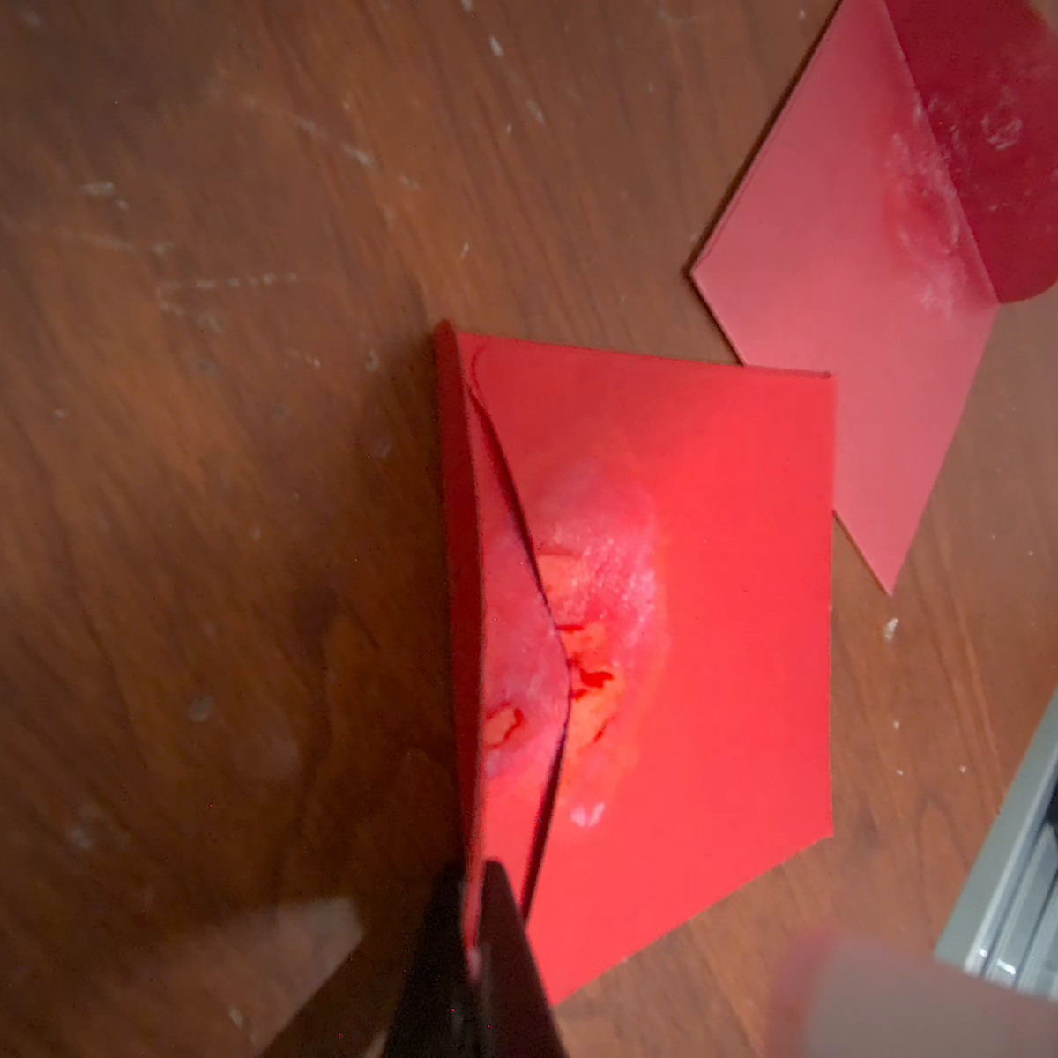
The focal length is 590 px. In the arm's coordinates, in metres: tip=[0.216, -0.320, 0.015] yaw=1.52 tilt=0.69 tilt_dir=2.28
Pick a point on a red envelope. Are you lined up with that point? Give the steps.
Red envelope: pixel (637, 475)
Where the gripper would land, going straight down: (462, 870)
Offset right in the image ≈ 0.032 m
Offset up in the image ≈ 0.062 m
Image right, in the arm's axes = (cos(yaw), sin(yaw)) = (cos(1.52), sin(1.52)) = (0.051, 0.999)
Image up, in the arm's axes = (-sin(yaw), cos(yaw)) = (-0.999, 0.051)
Move = offset right × image right + offset up × image up = 0.032 × (0.051, 0.999) + 0.062 × (-0.999, 0.051) = (-0.060, 0.035) m
New position = tip + move = (0.216, -0.320) + (-0.060, 0.035) = (0.156, -0.285) m
Length of the move = √((-0.060)² + 0.035²) = 0.069 m
Lined up (within 0.02 m)? 0.069 ≥ 0.02, so no
